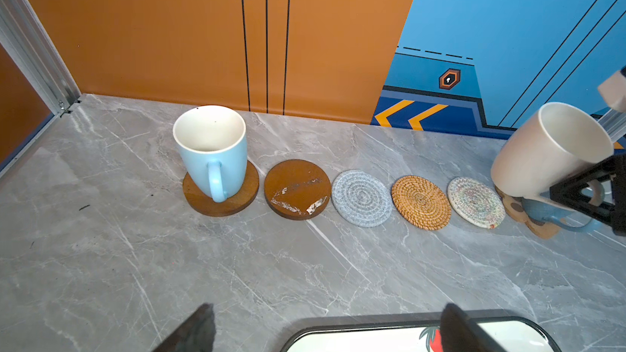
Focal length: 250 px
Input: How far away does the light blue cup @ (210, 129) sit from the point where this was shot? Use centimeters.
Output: Estimated at 35 cm.
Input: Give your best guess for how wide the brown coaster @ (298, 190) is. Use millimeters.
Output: 107 mm wide.
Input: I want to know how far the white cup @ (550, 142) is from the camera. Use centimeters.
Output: 27 cm.
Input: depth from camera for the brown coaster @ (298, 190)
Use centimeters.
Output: It's about 41 cm away.
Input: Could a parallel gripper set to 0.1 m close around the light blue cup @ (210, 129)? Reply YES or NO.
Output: YES
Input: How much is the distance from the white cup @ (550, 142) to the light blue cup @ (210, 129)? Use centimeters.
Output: Just about 40 cm.
